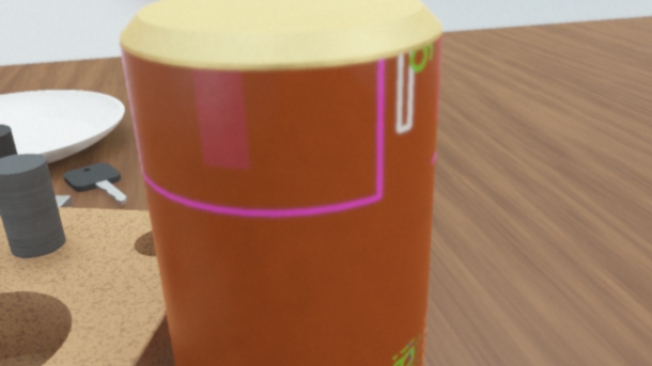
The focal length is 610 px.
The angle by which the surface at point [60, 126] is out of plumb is 90°.
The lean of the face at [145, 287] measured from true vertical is 90°.
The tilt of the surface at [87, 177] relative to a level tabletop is 0°.
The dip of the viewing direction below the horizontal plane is 25°.
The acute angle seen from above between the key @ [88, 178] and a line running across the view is 51°.
